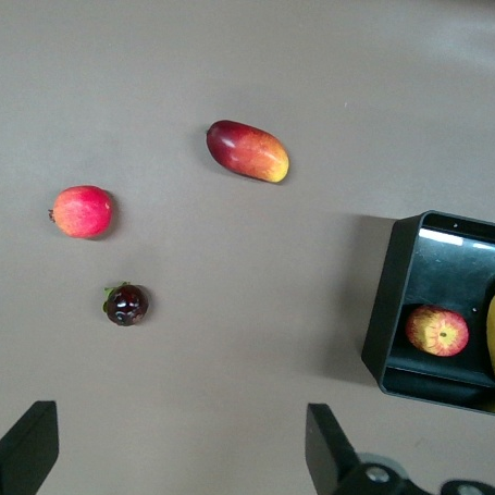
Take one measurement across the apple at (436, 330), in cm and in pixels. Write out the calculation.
Real size ~ 6.5 cm
Opposite edges: (431, 353), (443, 308)
Size in pixels = sqrt((443 - 431)**2 + (353 - 308)**2) = 47 px
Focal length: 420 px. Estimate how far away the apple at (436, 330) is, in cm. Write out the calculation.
Distance = focal length * real size / size in pixels = 420 * 6.5 / 47 = 58.1 cm
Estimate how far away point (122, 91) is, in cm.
61.0
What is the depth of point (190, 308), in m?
0.642
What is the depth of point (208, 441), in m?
0.667
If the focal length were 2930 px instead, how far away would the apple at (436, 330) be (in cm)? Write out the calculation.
Distance = focal length * real size / size in pixels = 2930 * 6.5 / 47 = 405.2 cm
